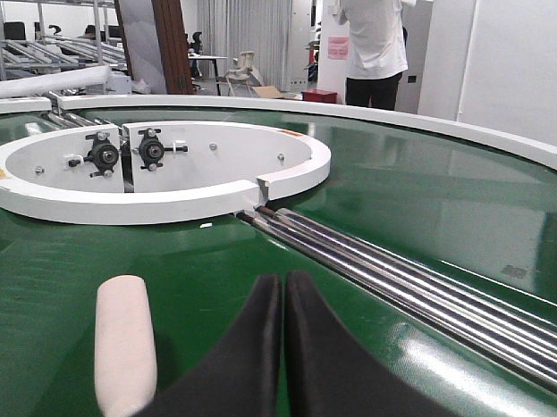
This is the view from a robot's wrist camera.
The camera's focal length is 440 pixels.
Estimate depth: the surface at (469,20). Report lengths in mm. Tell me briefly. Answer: About 3169 millimetres from the camera.
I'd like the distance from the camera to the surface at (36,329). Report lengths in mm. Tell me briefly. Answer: Close to 396 millimetres.
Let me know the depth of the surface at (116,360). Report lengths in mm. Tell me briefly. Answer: Close to 281 millimetres.
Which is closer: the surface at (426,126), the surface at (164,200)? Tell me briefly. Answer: The nearer one is the surface at (164,200).
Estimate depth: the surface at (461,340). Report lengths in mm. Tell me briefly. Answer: Close to 403 millimetres.
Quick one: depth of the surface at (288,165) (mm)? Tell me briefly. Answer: That's 1035 millimetres.
